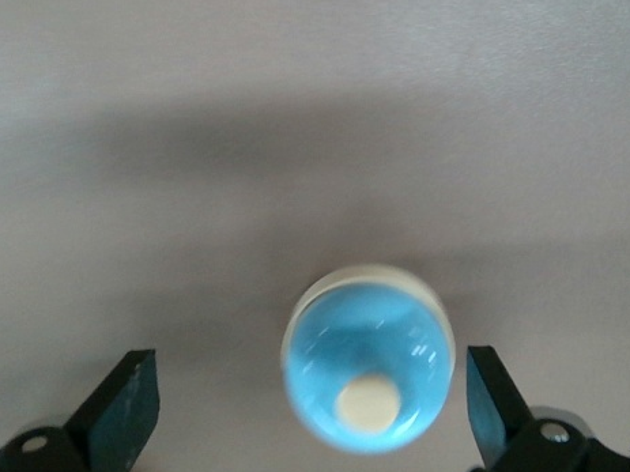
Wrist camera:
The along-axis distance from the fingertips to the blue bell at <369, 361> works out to 0.5 cm.
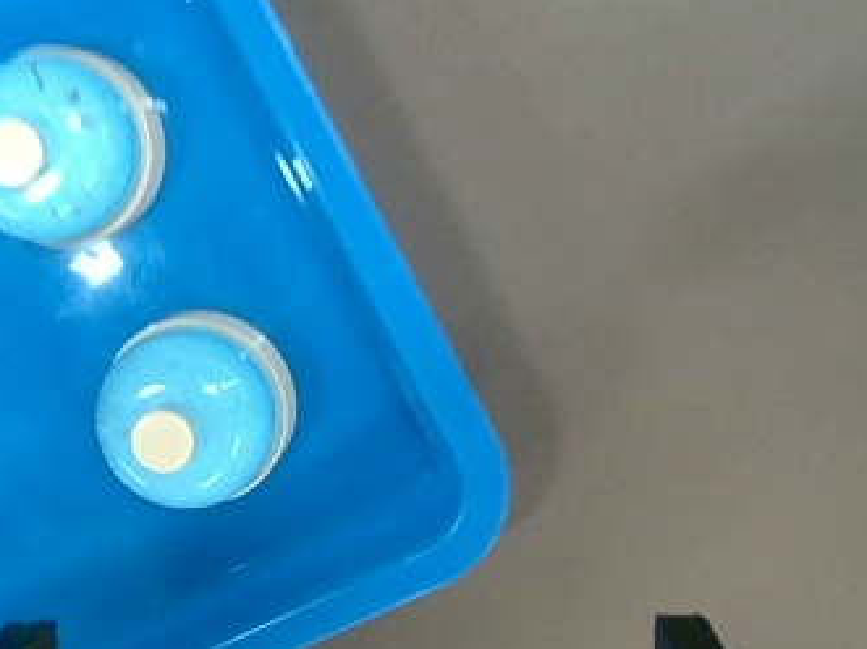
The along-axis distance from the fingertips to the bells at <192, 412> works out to 15.1 cm.
